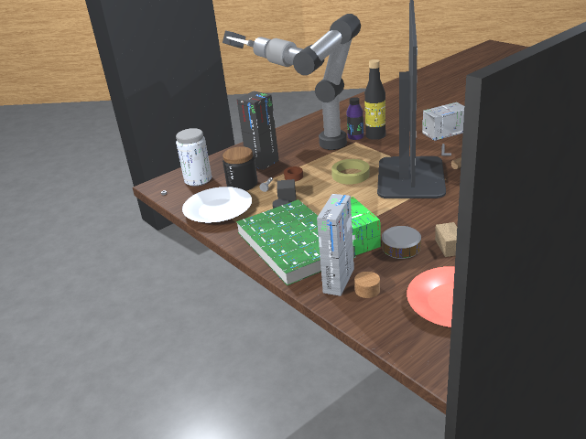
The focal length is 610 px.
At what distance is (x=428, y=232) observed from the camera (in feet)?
4.54

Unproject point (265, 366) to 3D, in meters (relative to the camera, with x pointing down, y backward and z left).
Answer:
(0.488, -2.019, 0.093)

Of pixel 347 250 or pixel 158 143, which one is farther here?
pixel 158 143

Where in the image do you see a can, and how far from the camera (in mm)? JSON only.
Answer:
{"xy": [401, 241], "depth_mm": 1300}

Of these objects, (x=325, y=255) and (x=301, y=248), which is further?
(x=301, y=248)

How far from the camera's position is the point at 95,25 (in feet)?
7.86

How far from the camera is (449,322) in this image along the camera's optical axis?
1.11m

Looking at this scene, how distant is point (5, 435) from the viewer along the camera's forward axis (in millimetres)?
1869

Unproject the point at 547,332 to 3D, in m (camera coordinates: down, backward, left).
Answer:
(0.199, -1.072, -0.448)

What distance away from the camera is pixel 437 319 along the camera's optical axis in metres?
1.12

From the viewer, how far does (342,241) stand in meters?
1.19

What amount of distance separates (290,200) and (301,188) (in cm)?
7.8

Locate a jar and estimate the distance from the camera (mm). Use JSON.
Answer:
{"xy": [240, 168], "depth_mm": 1586}

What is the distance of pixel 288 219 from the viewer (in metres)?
1.42

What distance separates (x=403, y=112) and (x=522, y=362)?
0.68 metres

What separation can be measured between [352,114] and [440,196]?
432 millimetres

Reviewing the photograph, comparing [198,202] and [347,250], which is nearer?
[347,250]

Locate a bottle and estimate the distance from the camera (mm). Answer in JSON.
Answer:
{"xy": [374, 103], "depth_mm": 1769}

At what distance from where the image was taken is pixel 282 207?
147.6 centimetres

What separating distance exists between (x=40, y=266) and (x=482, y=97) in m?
2.39
